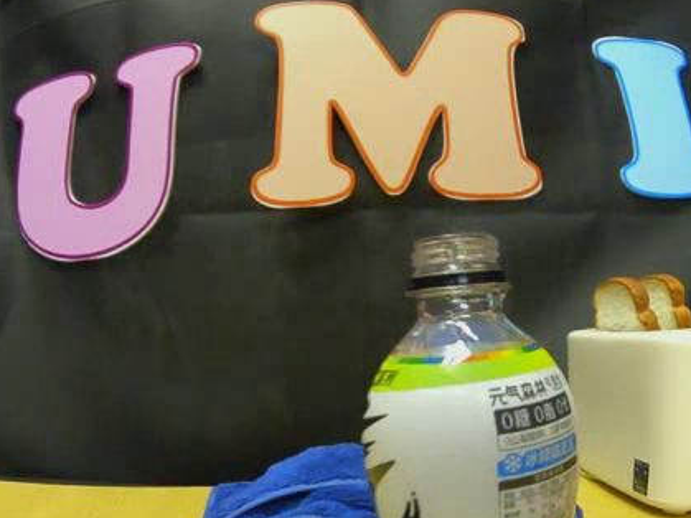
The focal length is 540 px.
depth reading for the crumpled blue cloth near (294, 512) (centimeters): 31.7
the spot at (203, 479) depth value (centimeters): 60.4
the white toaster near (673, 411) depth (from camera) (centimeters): 33.4
